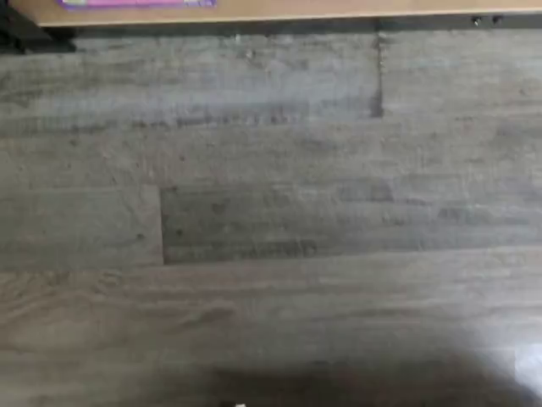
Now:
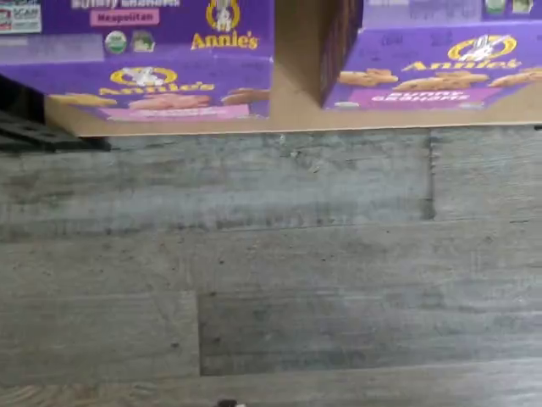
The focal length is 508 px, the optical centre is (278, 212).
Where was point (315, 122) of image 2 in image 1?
[262, 12]
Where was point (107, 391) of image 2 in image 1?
[77, 278]
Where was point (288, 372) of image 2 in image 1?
[245, 261]
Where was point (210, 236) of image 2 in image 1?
[171, 134]
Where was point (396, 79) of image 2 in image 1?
out of view
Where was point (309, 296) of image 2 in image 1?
[265, 190]
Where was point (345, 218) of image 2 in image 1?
[297, 116]
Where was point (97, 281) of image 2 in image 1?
[66, 176]
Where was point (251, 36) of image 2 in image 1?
out of view
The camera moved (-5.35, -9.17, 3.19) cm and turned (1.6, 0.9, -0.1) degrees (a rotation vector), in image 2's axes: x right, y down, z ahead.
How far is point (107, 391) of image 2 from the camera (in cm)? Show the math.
Match in image 1: (77, 278)
Lens distortion: small
Without the rotation = (77, 278) rotated by (-1.6, -0.9, 0.1) degrees = (67, 293)
Disparity in y = 293 - 391 = -98 px
Pixels from centre = 293 - 212 = 81 px
Depth = (focal length · move down - pixels from centre · move ahead) / disparity = (508 · (-9.17) - 81 · 3.19) / (-98) = (-4658.36 - 258.39) / (-98) = -4916.75 / (-98) = 50.2 cm
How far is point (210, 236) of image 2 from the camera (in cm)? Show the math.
Match in image 1: (171, 134)
Lens distortion: small
Without the rotation = (171, 134) rotated by (-1.6, -0.9, 0.1) degrees = (163, 148)
Disparity in y = 148 - 236 = -88 px
Pixels from centre = 148 - 212 = -64 px
Depth = (focal length · move down - pixels from centre · move ahead) / disparity = (508 · (-9.17) - (-64) · 3.19) / (-88) = (-4658.36 - (-204.16)) / (-88) = -4454.2 / (-88) = 50.6 cm
